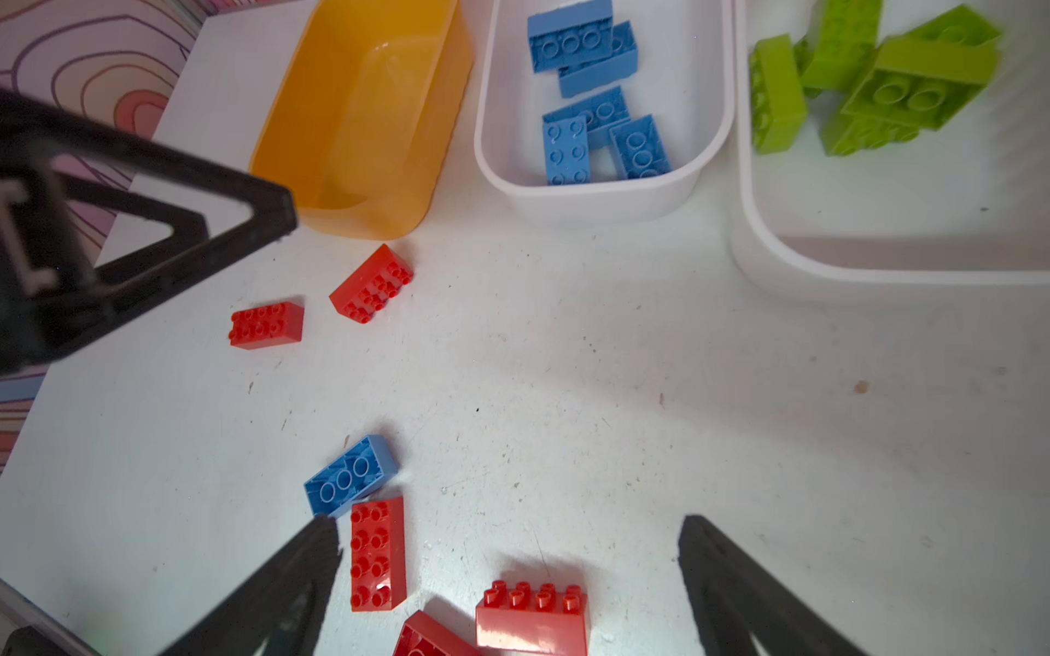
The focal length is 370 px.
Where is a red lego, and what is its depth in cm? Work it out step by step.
Location: (380, 276)
Edge pixels: (343, 314), (401, 258)
Span in the image = sqrt((401 - 343)**2 + (314 - 258)**2) = 81 px
Physical span ~ 6.4 cm
Depth = focal length * physical span / span in the image = 370 * 6.4 / 81 = 29.2 cm
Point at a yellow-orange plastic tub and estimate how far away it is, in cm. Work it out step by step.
Location: (355, 138)
Edge pixels: (283, 82), (450, 134)
Span in the image = sqrt((450 - 283)**2 + (134 - 82)**2) = 175 px
Physical span ~ 16.8 cm
Depth = focal length * physical span / span in the image = 370 * 16.8 / 175 = 35.5 cm
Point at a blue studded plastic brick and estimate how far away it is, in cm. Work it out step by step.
Location: (359, 472)
Edge pixels: (311, 507), (389, 450)
Span in the image = sqrt((389 - 311)**2 + (507 - 450)**2) = 97 px
Physical span ~ 7.1 cm
Depth = focal length * physical span / span in the image = 370 * 7.1 / 97 = 27.1 cm
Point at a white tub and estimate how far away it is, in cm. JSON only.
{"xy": [680, 87], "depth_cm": 29.6}
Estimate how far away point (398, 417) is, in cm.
29.6
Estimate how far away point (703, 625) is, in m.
0.09
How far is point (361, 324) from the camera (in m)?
0.33
